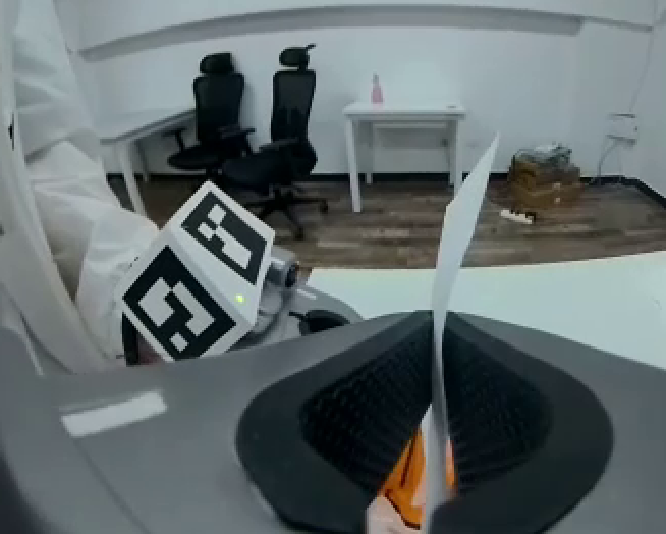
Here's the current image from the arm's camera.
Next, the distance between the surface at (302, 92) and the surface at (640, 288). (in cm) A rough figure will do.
It's about 186 centimeters.
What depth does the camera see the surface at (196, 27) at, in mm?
Maybe 1996 millimeters.
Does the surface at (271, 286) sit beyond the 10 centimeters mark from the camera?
Yes
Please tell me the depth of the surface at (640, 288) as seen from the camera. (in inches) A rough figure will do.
13 inches or so.
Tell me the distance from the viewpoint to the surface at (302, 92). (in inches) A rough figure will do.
66 inches, roughly.
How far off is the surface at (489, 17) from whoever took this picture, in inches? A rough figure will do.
Its depth is about 53 inches.
